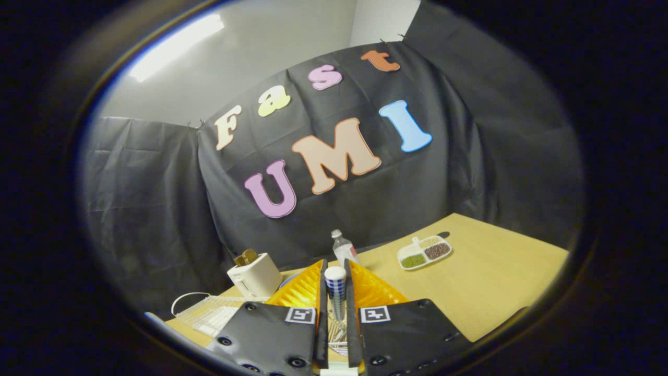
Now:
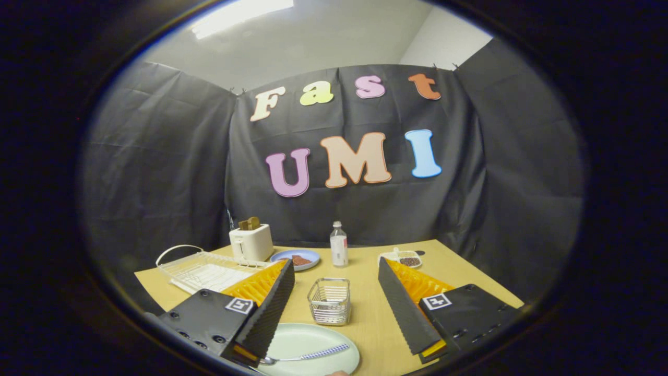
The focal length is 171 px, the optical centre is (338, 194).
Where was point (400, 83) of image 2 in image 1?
[354, 64]
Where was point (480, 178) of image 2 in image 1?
[474, 133]
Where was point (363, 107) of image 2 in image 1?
[325, 98]
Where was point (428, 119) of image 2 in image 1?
[397, 90]
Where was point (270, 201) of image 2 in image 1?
[264, 226]
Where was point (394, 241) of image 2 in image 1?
[411, 229]
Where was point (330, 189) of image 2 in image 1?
[320, 195]
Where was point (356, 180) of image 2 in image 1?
[344, 177]
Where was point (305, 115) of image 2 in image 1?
[268, 126]
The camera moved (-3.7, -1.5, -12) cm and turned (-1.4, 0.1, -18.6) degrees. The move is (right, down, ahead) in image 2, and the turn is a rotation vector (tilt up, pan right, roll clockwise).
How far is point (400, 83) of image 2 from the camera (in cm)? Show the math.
Match in image 1: (354, 64)
Lens distortion: too large to triangulate
Depth ≈ 88.5 cm
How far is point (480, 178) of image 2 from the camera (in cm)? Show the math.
Match in image 1: (474, 133)
Lens distortion: too large to triangulate
Depth ≈ 69.5 cm
